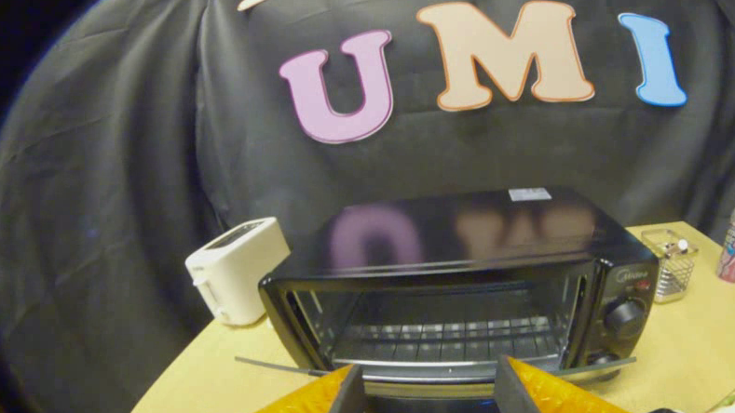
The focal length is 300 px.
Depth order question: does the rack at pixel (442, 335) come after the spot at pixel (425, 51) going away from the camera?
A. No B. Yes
A
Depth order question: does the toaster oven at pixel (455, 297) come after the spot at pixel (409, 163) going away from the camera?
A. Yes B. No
B
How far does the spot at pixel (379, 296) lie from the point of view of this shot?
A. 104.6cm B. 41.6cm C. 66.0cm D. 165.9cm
B
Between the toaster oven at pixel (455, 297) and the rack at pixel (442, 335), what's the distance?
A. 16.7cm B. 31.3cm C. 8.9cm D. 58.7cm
C
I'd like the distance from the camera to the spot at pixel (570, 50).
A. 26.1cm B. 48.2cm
B
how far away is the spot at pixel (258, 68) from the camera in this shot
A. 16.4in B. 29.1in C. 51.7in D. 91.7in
B
